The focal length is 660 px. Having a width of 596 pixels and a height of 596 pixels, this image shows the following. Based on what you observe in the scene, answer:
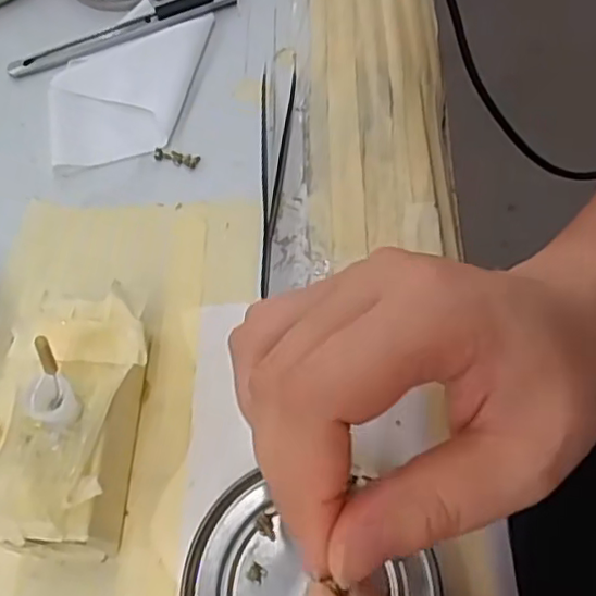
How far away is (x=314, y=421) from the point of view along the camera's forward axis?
6.15 inches

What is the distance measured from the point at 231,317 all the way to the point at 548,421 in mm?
132

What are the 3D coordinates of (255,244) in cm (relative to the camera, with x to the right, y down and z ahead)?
(-1.9, -2.4, 28.4)

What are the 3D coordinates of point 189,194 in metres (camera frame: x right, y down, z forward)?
(-0.050, -0.049, 0.297)

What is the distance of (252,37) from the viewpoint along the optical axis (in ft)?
1.094

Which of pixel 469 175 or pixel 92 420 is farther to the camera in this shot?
pixel 469 175

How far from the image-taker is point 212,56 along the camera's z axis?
0.331 m

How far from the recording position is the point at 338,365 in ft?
0.512

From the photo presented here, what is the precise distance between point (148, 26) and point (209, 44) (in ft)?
0.116

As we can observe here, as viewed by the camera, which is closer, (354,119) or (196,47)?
(354,119)

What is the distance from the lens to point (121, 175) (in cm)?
30.3

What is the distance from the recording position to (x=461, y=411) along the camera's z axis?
0.182m

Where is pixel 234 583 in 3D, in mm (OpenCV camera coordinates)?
(-21, 91, 232)

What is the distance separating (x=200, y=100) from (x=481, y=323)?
209 millimetres

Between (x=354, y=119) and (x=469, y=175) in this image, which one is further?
(x=469, y=175)

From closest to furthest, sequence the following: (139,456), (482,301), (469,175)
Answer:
(482,301) → (139,456) → (469,175)

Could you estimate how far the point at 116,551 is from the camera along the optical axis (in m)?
0.238

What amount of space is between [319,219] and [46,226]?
0.402 feet

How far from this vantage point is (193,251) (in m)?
0.284

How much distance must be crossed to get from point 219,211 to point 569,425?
0.171m

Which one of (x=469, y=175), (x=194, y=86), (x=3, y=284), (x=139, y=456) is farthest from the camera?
(x=469, y=175)

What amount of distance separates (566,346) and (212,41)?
0.805ft

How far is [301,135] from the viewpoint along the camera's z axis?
30.5cm
